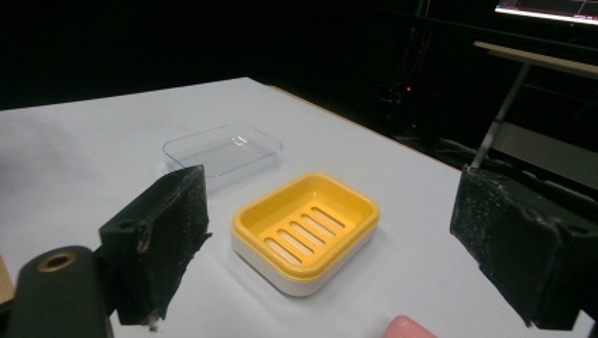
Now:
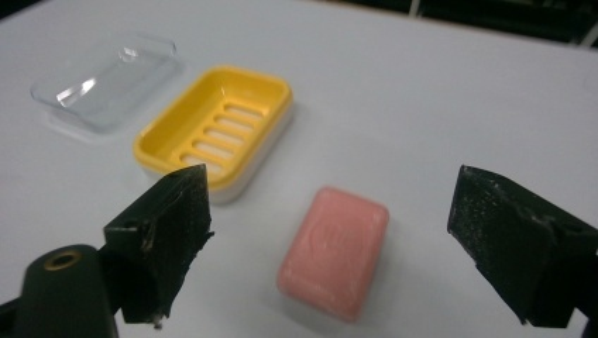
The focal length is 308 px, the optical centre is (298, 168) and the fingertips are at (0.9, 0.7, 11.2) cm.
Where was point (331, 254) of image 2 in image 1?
out of view
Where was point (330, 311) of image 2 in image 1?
out of view
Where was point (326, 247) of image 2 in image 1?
out of view
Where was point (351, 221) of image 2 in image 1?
out of view
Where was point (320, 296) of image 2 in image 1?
out of view
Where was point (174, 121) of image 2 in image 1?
[270, 206]
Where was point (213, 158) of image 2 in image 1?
[294, 249]
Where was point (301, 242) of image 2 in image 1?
out of view
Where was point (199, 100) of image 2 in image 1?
[292, 196]
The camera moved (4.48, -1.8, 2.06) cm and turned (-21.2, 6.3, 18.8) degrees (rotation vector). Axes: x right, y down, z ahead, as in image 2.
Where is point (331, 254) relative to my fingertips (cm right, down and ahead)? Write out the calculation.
Match in image 1: out of view, so can't triangulate
Depth ≈ 18.4 cm
Right of the camera = (x - centre x) * depth / focal length = (331 - 298) * 18.4 / 308 = 2.0 cm
Down from the camera = (y - centre y) * depth / focal length = (254 - 168) * 18.4 / 308 = 5.1 cm
Offset = (right, down, depth) - fingertips = (2.0, 5.1, 18.4) - (0.9, 0.7, 11.2) = (1.1, 4.4, 7.2) cm
Between the fingers? no
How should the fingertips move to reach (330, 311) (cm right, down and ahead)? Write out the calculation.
Match in image 1: out of view, so can't triangulate
Depth ≈ 17.3 cm
Right of the camera = (x - centre x) * depth / focal length = (330 - 298) * 17.3 / 308 = 1.8 cm
Down from the camera = (y - centre y) * depth / focal length = (311 - 168) * 17.3 / 308 = 8.0 cm
Offset = (right, down, depth) - fingertips = (1.8, 8.0, 17.3) - (0.9, 0.7, 11.2) = (0.9, 7.3, 6.1) cm
Between the fingers? no
